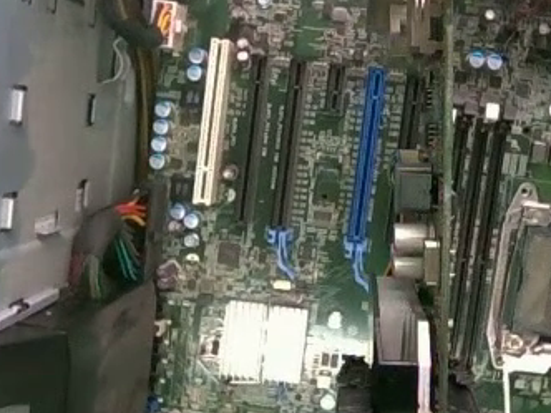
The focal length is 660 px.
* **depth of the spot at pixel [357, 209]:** 13.4 in
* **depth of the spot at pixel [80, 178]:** 12.0 in
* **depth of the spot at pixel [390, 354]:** 5.2 in
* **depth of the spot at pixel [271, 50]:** 13.7 in
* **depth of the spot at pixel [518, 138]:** 13.1 in
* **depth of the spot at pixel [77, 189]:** 11.9 in
